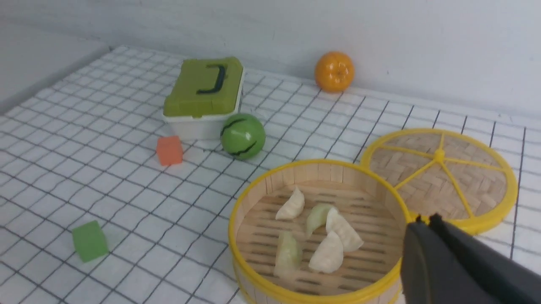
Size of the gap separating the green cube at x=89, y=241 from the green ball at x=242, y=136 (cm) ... 21.7
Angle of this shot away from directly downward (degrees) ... 51
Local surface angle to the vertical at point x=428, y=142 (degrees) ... 80
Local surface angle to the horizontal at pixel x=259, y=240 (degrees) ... 3
